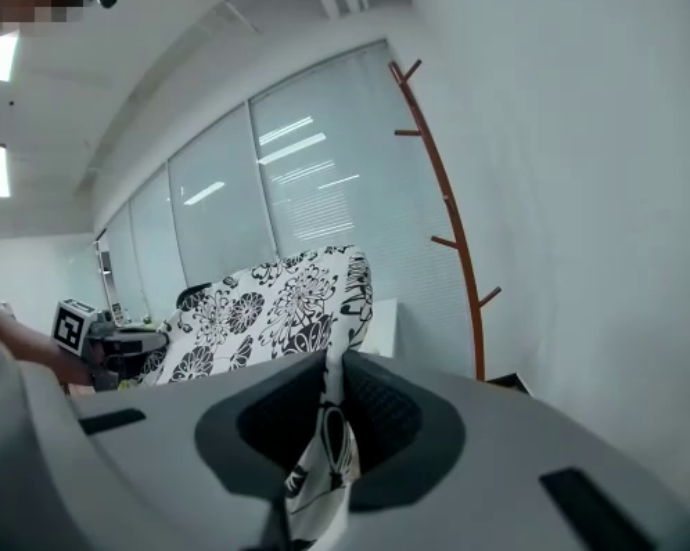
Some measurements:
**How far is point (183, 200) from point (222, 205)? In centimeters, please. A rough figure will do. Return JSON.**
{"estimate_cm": 61}

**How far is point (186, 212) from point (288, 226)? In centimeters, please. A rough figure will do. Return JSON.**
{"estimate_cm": 118}

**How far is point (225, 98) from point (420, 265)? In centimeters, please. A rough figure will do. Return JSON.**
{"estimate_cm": 220}

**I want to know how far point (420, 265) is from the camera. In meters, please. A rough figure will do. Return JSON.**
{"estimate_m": 1.17}

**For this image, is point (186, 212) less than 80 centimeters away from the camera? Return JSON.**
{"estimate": false}

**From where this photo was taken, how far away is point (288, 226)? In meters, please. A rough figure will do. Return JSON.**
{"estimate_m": 1.37}

